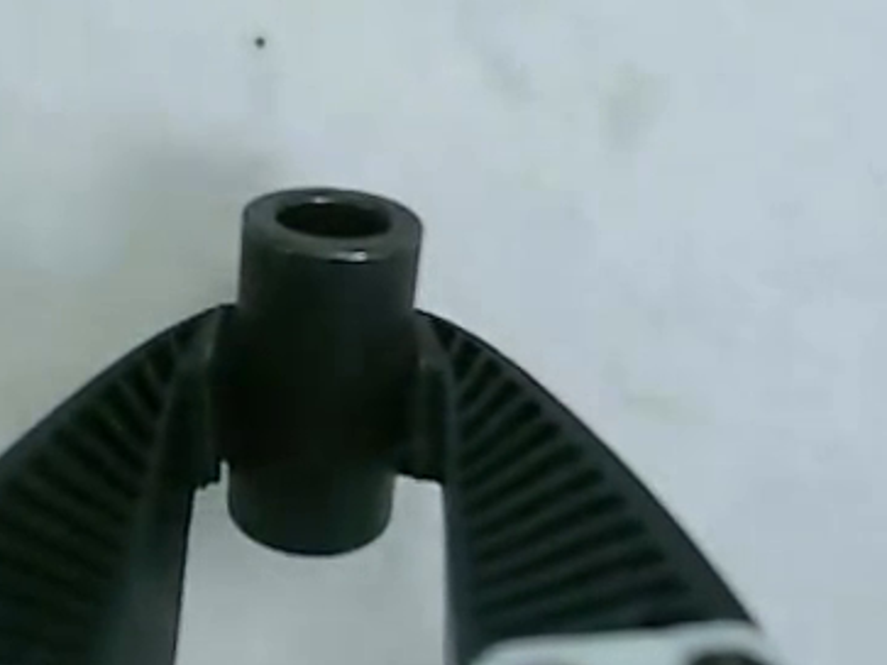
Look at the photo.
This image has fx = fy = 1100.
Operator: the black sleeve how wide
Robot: Around 22mm, I'd say.
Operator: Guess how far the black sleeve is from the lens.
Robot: Somewhere near 113mm.
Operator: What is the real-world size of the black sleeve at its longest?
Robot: It comes to about 41mm.
